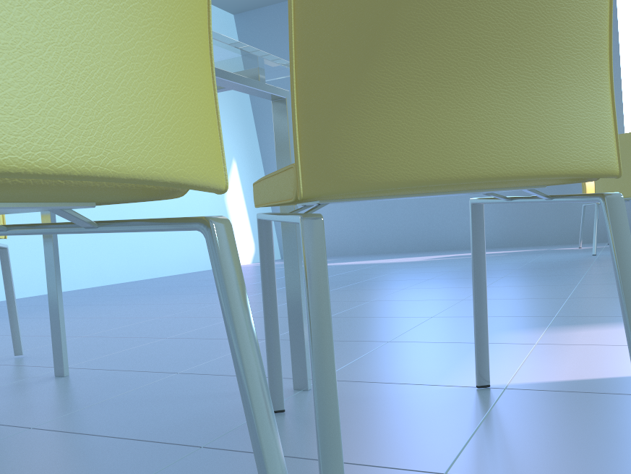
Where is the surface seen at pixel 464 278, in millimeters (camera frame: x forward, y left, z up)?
(3078, -714, -198)

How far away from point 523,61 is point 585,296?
168 centimetres

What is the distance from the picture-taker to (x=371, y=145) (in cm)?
64

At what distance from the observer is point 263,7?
20.9 feet

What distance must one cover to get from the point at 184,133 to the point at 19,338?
5.22 feet

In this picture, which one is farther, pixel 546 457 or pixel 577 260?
pixel 577 260

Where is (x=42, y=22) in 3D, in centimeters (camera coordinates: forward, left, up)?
(30, 13, 10)

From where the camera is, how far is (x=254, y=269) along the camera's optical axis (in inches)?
197

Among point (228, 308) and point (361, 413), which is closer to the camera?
point (228, 308)

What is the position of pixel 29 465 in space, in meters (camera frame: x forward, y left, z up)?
(0.88, 0.40, -0.32)

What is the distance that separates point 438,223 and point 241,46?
4860 mm

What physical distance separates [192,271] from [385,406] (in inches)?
171

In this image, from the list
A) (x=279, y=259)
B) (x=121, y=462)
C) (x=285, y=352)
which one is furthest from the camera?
(x=279, y=259)

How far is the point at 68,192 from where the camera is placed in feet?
1.19

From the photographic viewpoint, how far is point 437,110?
0.65 metres

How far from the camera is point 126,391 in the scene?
1276mm

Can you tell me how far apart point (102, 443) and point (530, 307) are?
4.74ft

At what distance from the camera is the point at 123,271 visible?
4604 mm

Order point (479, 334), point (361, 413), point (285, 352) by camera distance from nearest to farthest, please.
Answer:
point (361, 413)
point (479, 334)
point (285, 352)

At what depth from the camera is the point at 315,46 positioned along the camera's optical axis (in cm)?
64

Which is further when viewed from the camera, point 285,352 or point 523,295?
point 523,295

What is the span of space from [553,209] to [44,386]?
4.66 metres

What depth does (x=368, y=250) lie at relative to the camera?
5.99 m
